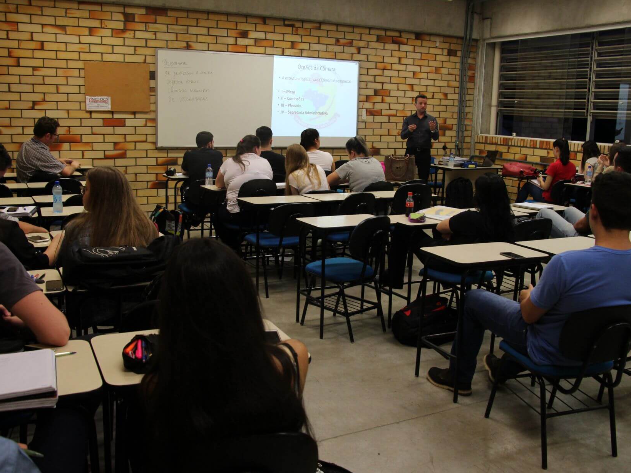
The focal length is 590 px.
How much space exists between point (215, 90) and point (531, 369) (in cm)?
623

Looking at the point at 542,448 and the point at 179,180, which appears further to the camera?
the point at 179,180

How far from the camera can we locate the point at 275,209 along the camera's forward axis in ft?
14.1

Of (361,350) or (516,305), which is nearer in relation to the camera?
(516,305)

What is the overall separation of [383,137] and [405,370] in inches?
249

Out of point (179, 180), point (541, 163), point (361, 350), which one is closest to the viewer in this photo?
point (361, 350)

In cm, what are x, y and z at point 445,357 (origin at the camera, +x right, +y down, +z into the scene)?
(73, 68, 332)

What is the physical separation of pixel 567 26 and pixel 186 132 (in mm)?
5507

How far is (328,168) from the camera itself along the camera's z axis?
614 cm

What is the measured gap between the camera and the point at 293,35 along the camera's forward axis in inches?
322

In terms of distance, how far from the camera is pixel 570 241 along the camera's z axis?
138 inches

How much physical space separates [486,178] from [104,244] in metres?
2.06

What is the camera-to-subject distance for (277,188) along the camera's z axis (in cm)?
545

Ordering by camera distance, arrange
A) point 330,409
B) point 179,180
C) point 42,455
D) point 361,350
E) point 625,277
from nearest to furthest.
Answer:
point 42,455, point 625,277, point 330,409, point 361,350, point 179,180

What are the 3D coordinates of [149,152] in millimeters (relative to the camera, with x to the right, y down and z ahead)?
(-2135, -1084, 7579)

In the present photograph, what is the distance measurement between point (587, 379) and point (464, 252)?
1027mm

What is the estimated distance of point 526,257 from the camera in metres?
2.97

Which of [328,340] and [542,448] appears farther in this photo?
[328,340]

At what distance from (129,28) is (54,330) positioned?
631 cm

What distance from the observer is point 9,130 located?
6.86 m

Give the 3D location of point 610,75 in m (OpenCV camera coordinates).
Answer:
(4.02, -2.20, 8.08)

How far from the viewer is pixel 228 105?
25.7ft

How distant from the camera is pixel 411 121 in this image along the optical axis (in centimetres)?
848
